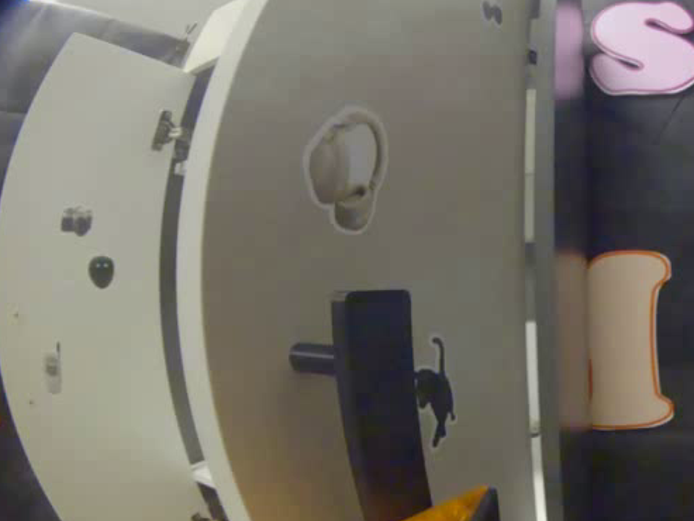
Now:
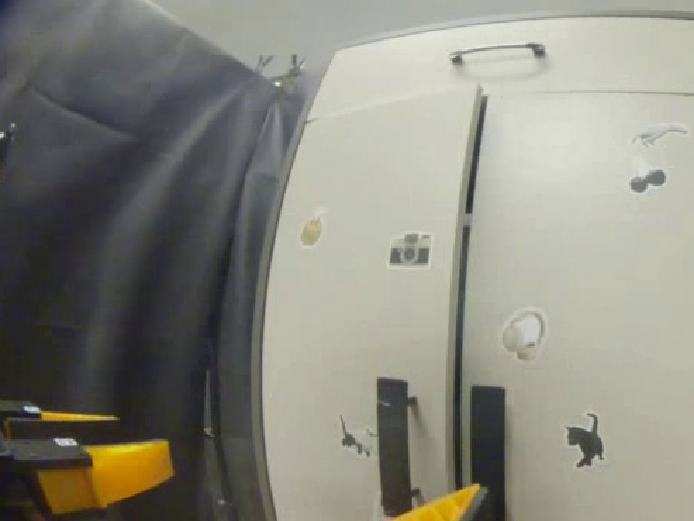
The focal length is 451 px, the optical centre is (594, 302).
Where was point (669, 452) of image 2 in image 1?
hidden
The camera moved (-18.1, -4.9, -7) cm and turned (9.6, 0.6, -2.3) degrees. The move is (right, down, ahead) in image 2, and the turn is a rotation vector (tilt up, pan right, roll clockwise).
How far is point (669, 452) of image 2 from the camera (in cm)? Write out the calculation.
Same point in image 1: hidden, so can't triangulate
Depth by eye ≈ 37.5 cm
